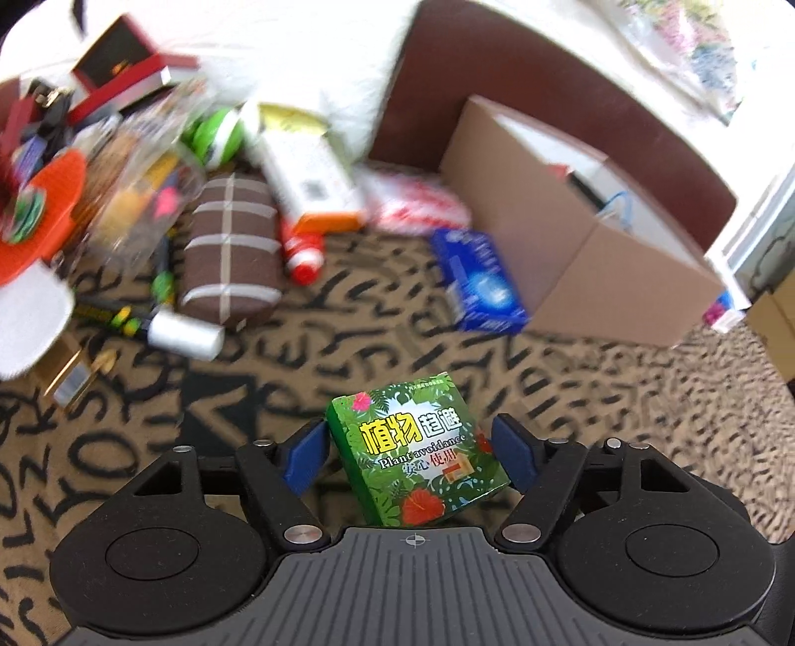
Does the width of the green plant-print box at (419,449) exceed 3.1 centimetres? (Y/N) -> Y.
What's the distance to the open cardboard box at (586,233) from the camera position? Round it. Reply in plain English. -> I'd estimate 23 centimetres.
For this photo, is the brown checked pouch at (230,251) or the blue packet at (479,283) closer to the camera? Reply in plain English. -> The brown checked pouch is nearer the lens.
distance from camera to the green plant-print box at (419,449)? Round it. Reply in plain English. -> Somewhere near 13 centimetres.
